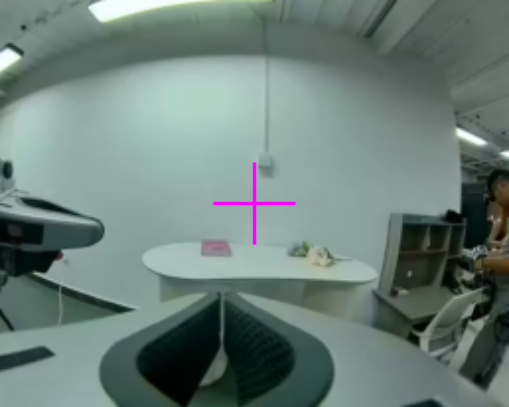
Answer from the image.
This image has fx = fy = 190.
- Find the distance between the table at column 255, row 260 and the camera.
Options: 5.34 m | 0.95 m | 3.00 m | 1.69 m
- 0.95 m
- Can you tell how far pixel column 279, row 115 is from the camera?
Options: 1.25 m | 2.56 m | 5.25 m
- 1.25 m
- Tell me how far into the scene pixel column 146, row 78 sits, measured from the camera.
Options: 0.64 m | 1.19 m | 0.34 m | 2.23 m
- 1.19 m
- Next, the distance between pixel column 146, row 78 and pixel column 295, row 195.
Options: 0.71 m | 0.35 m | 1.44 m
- 1.44 m
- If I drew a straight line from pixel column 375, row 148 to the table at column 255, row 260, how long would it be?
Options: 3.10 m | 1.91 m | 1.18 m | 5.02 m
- 1.18 m
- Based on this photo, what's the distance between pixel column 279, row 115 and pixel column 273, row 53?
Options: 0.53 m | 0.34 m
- 0.53 m
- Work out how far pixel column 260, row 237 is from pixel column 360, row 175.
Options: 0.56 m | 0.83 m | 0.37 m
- 0.83 m
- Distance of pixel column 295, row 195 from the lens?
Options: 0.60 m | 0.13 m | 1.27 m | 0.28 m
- 1.27 m
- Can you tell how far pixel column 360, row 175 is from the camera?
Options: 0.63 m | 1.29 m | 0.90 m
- 1.29 m
